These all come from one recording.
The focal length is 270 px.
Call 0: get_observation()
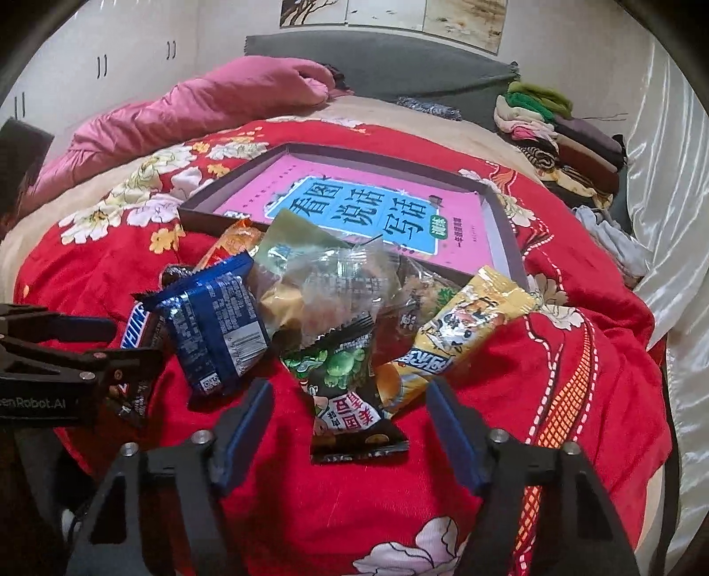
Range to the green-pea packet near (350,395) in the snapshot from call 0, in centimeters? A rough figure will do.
approximately 12 cm
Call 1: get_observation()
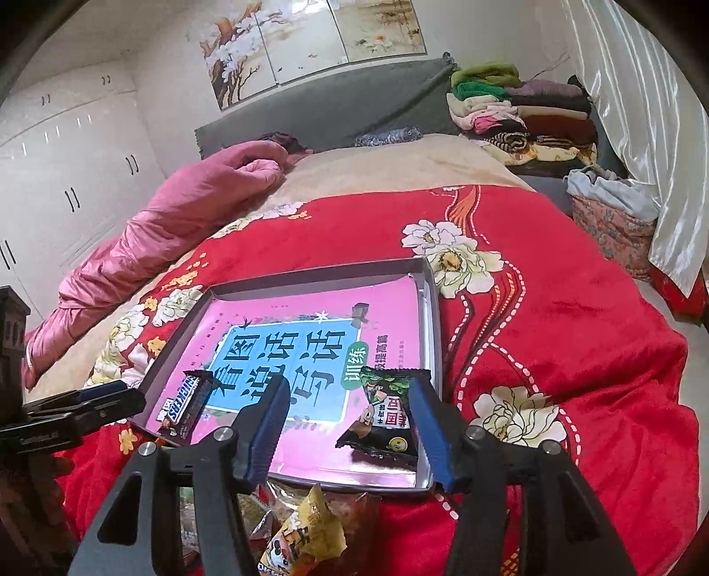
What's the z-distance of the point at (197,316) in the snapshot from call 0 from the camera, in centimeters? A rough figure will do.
approximately 12 cm
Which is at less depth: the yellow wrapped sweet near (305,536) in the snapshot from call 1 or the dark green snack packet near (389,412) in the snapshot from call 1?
the yellow wrapped sweet
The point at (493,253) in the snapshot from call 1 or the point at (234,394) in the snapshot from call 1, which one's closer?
the point at (234,394) in the snapshot from call 1
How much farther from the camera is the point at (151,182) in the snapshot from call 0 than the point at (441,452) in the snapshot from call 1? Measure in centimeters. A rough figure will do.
21 cm
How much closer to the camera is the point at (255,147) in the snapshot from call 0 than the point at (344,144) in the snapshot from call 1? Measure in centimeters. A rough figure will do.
134 cm
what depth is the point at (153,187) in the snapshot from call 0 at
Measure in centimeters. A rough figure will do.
approximately 29 cm
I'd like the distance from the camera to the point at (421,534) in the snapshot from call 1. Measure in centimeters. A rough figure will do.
approximately 11 cm
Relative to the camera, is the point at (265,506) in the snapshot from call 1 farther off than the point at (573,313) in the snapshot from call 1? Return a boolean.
false
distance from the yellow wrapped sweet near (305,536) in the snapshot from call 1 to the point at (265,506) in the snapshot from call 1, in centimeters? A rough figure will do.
approximately 5 cm
